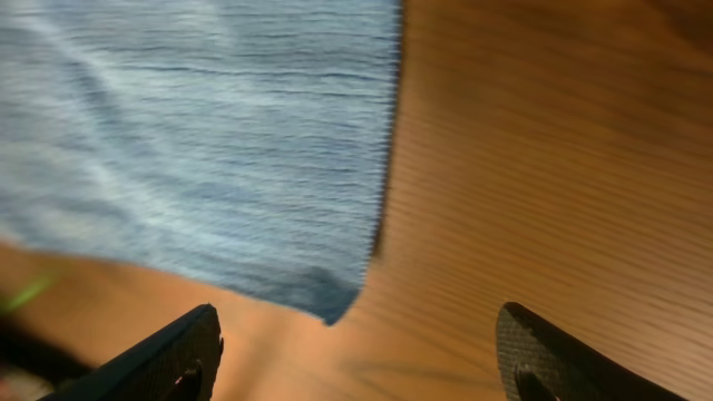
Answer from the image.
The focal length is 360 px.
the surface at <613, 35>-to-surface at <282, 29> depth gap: 2.5 centimeters.
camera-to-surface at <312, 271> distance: 20.4 centimeters.
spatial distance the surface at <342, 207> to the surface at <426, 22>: 8.9 centimeters.
